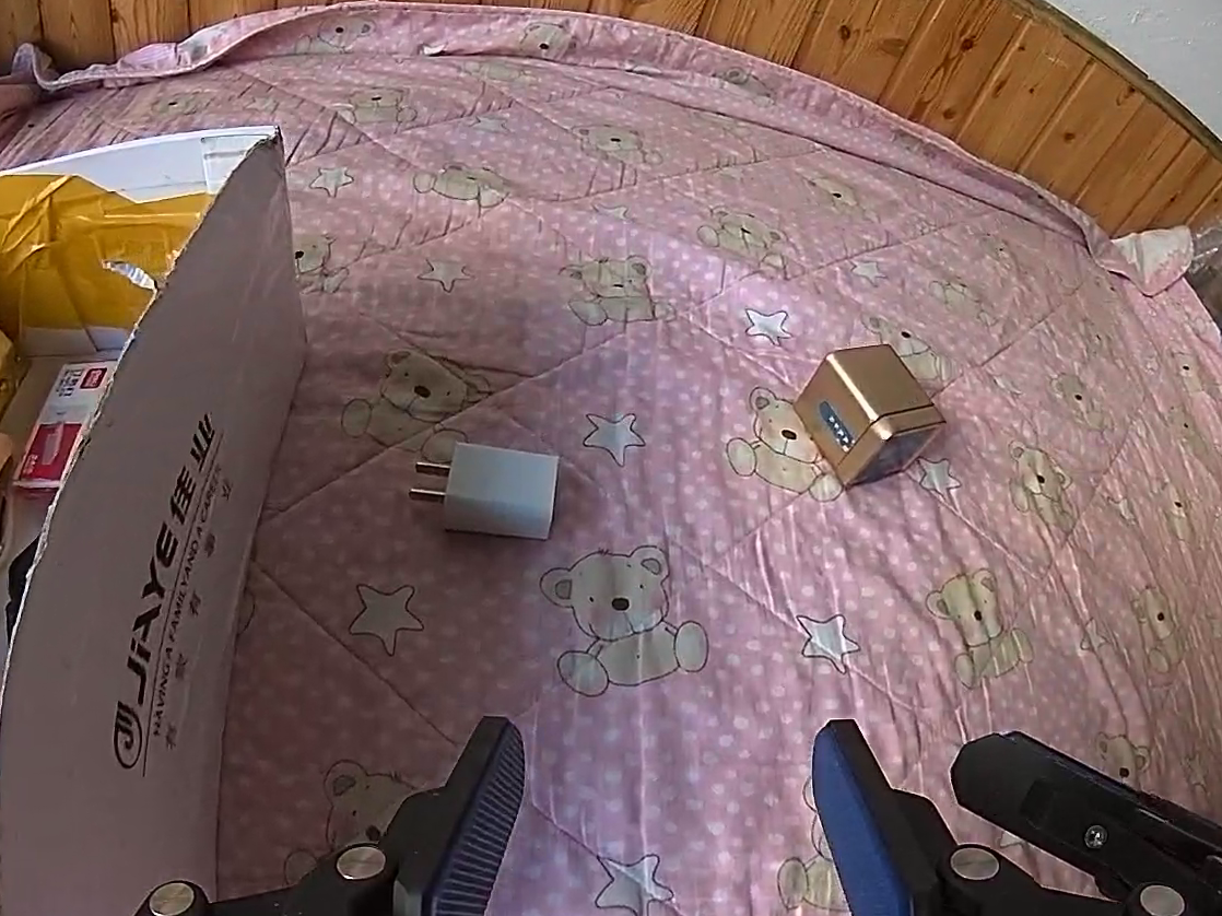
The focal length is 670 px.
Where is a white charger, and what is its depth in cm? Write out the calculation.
Position in the image: (500, 491)
Endpoints: (477, 533), (489, 446)
Span in pixels = √((489 − 477)² + (533 − 446)²) = 88 px
Physical span ≈ 3.4 cm
Distance = focal length × physical span / span in pixels = 670 × 3.4 / 88 = 25.9 cm
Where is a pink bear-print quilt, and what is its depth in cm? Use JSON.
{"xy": [597, 244], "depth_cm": 34.7}
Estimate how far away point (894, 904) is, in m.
0.073
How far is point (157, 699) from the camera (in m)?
0.143
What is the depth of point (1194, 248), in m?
0.541
